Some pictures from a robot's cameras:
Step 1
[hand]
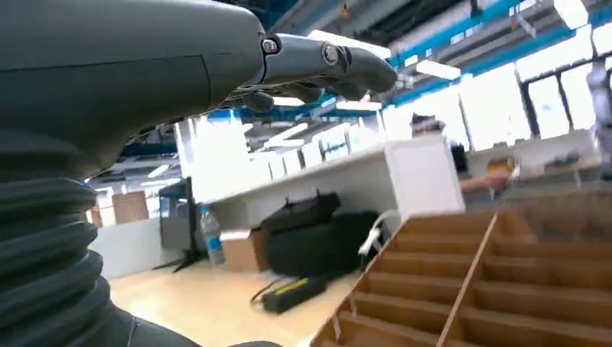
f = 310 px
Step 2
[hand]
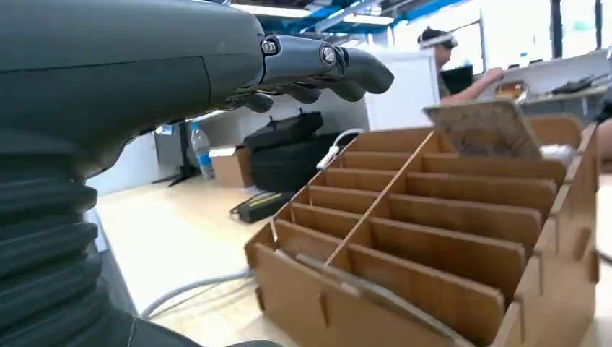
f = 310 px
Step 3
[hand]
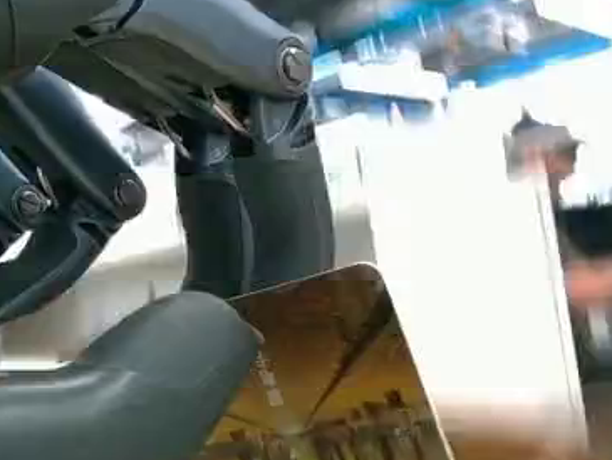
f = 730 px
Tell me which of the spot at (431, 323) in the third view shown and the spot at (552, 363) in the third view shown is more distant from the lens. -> The spot at (552, 363) in the third view shown sits farther back.
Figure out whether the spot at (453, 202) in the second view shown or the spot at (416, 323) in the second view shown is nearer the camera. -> The spot at (416, 323) in the second view shown, it seems.
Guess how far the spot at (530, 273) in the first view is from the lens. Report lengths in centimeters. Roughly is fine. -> Its depth is about 21 cm.
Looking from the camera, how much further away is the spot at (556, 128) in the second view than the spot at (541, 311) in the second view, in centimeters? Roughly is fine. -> by 6 cm
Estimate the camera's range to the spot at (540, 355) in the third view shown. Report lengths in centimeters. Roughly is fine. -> Approximately 62 cm.
